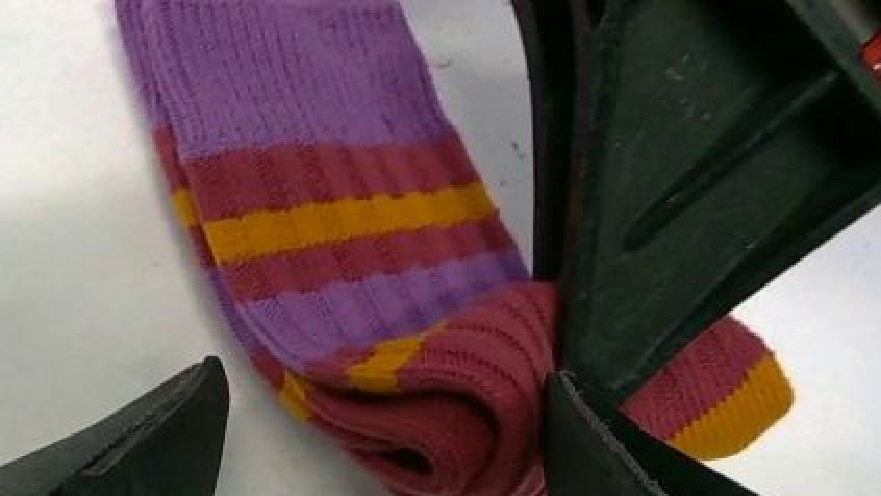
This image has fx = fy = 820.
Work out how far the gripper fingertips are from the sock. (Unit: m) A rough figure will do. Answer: 0.04 meters
